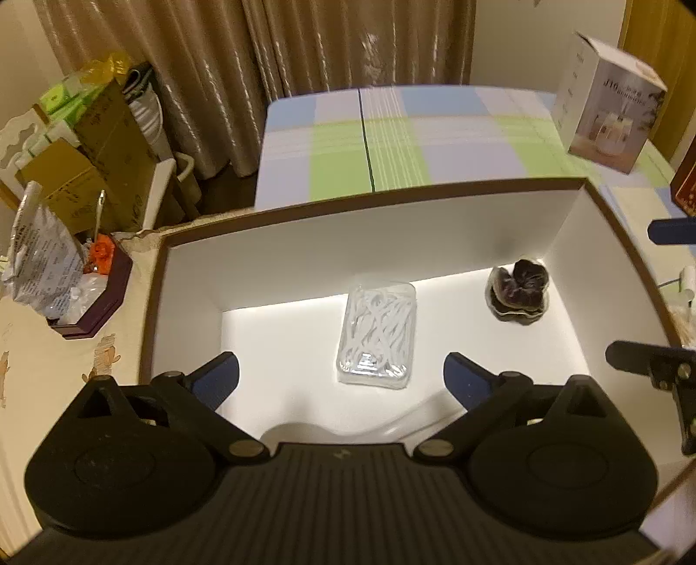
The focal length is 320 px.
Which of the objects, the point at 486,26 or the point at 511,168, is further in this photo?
the point at 486,26

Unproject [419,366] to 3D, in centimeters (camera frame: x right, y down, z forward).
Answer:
(6.4, 7.4, 25.8)

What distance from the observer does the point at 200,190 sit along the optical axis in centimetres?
135.4

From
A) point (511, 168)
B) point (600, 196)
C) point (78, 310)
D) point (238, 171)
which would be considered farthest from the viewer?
point (238, 171)

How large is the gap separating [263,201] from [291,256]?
0.158 metres

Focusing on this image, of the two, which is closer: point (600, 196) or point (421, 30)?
point (600, 196)

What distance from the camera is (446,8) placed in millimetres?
907

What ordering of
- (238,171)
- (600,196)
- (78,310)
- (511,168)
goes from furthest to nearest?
(238,171), (78,310), (511,168), (600,196)

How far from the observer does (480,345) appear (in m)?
0.261

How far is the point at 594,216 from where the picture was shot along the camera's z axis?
205 millimetres

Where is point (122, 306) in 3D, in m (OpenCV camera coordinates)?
(-0.532, 0.068, 0.649)

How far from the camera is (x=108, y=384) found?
7.5cm

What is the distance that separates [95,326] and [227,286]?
62.0 centimetres

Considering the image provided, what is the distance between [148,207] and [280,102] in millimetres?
662

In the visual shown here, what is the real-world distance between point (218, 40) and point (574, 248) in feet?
4.054

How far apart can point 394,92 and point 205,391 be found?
0.543 m

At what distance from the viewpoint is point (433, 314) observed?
28.1 cm

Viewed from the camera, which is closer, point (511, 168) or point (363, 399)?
point (363, 399)

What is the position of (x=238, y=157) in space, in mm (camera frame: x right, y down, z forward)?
(-485, -561, 1377)

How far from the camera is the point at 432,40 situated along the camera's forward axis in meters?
1.048

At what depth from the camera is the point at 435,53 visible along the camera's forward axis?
43.66 inches

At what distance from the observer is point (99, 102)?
0.612 metres

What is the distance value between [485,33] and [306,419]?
54.65 inches
